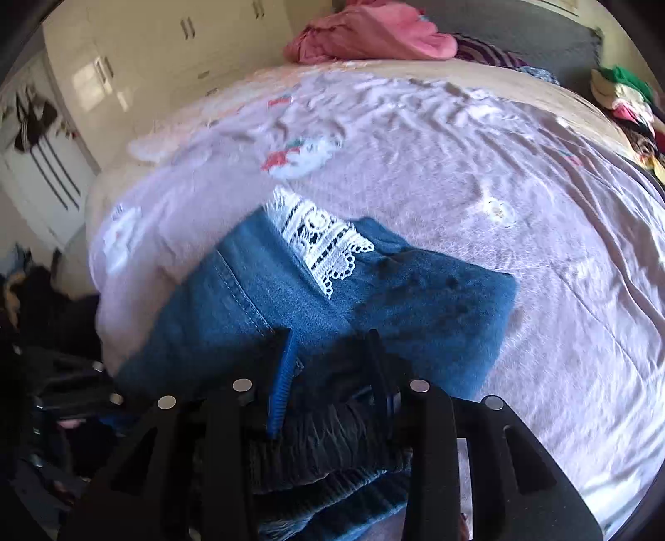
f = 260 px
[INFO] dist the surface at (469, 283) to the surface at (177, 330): 14.9 centimetres
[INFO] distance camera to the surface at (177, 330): 11.7 centimetres
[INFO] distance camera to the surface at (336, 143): 26.5 centimetres
